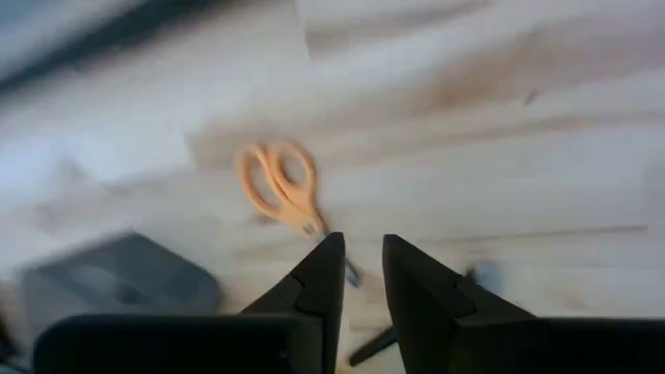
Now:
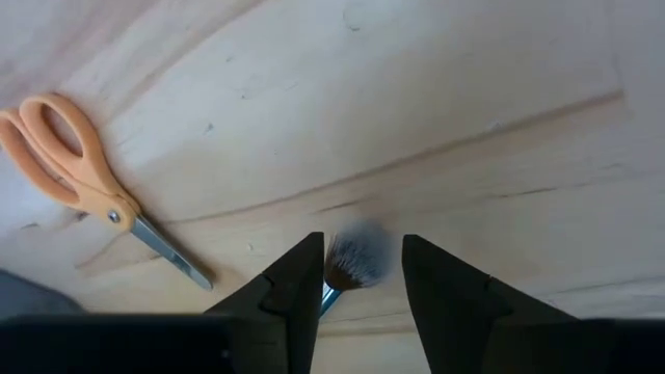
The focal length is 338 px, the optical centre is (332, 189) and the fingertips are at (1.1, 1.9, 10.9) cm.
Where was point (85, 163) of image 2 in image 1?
[301, 192]
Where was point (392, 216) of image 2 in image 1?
[504, 263]
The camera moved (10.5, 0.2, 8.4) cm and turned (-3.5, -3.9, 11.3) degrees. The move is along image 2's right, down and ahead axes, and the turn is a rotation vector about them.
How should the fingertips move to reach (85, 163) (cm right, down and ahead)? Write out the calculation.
Match in image 1: (301, 192)
Lens distortion: small
Without the rotation = (301, 192) rotated by (3.5, 3.9, -11.3) degrees = (323, 175)
Parallax in x = 323 - 85 = 238 px
Pixels from centre = 323 - 332 = -9 px
Depth = (focal length × move right - pixels from centre × move ahead) / parallax = (338 × 10.5 - (-9) × 8.4) / 238 = (3549 - (-75.6)) / 238 = 3624.6 / 238 = 15.2 cm
Right of the camera = (x - centre x) × depth / focal length = (85 - 332) × 15.2 / 338 = -11.1 cm
Down from the camera = (y - centre y) × depth / focal length = (163 - 189) × 15.2 / 338 = -1.2 cm
From the fingertips = (right, down, depth) - fingertips = (-11.1, -1.2, 15.2) - (1.1, 1.9, 10.9) = (-12.2, -3.1, 4.3) cm
Between the fingers? no
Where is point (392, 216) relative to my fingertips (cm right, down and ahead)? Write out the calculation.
Match in image 1: (504, 263)
Lens distortion: small
Without the rotation = (504, 263) rotated by (3.5, 3.9, -11.3) degrees = (542, 206)
Parallax in x = 542 - 392 = 150 px
Pixels from centre = 542 - 332 = 210 px
Depth = (focal length × move right - pixels from centre × move ahead) / parallax = (338 × 10.5 - 210 × 8.4) / 150 = (3549 - 1764) / 150 = 1785 / 150 = 11.9 cm
Right of the camera = (x - centre x) × depth / focal length = (392 - 332) × 11.9 / 338 = 2.1 cm
Down from the camera = (y - centre y) × depth / focal length = (216 - 189) × 11.9 / 338 = 1.0 cm
From the fingertips = (right, down, depth) - fingertips = (2.1, 1.0, 11.9) - (1.1, 1.9, 10.9) = (1.0, -0.9, 1.0) cm
Between the fingers? maybe
